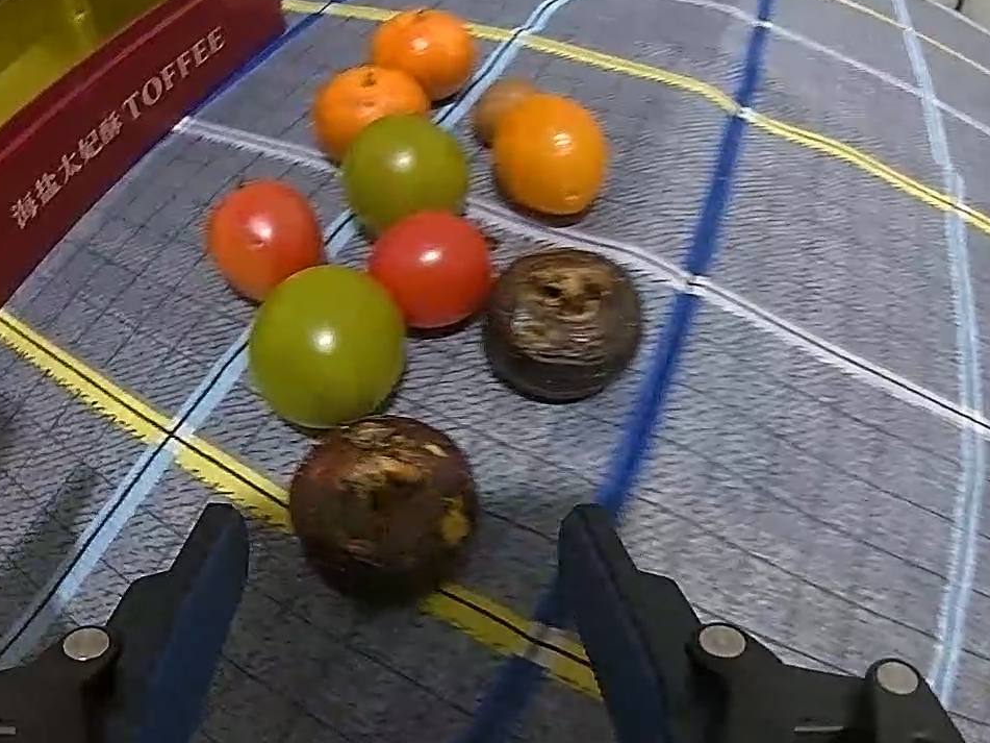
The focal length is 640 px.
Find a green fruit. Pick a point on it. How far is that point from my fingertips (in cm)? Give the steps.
Where the fingertips would meet: at (405, 527), depth ≈ 12.9 cm
Green fruit: at (329, 336), depth ≈ 13.4 cm
Ahead = object depth - fingertip depth = 13.4 - 12.9 = 0.5 cm
Right of the fingertips ≈ -1.6 cm
Down from the fingertips ≈ -4.0 cm
Straight-line distance = sqrt(ahead^2 + right^2 + down^2) = sqrt(0.5^2 + (-1.6)^2 + (-4.0)^2) = 4.3 cm
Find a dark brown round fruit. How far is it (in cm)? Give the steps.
Position in the image: (386, 491)
Opposite edges: (304, 549), (470, 466)
Size in the image = sqrt((470 - 304)^2 + (549 - 466)^2) = 186 px
Actual size ≈ 3.7 cm
Depth = focal length * actual size / size in the image = 640 * 3.7 / 186 = 12.7 cm
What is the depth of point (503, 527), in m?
0.136
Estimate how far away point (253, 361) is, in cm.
14.3
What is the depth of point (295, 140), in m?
0.226
